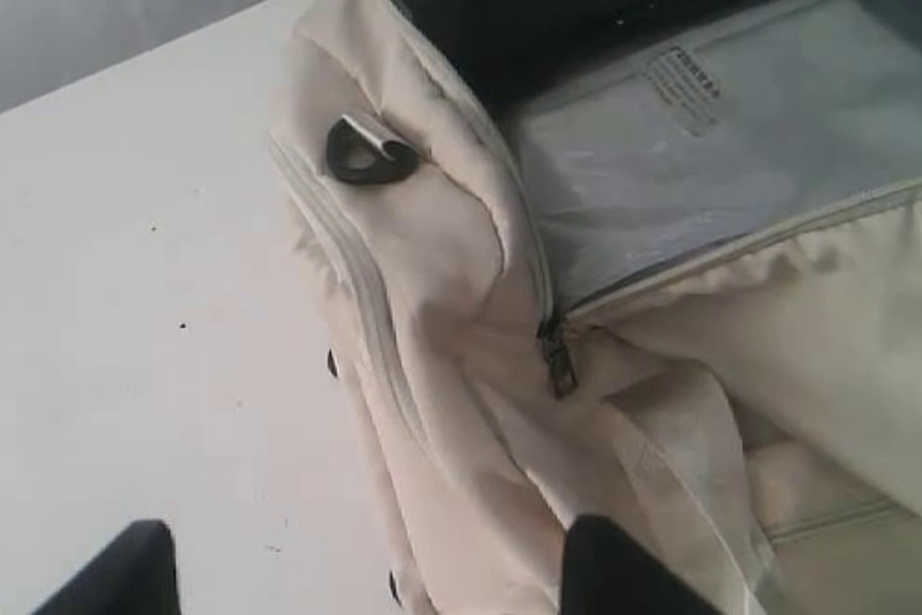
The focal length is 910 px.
Query: How big is the gap between the gripper tips and the small printed label?
[A] 224 mm [B] 399 mm
Result: B
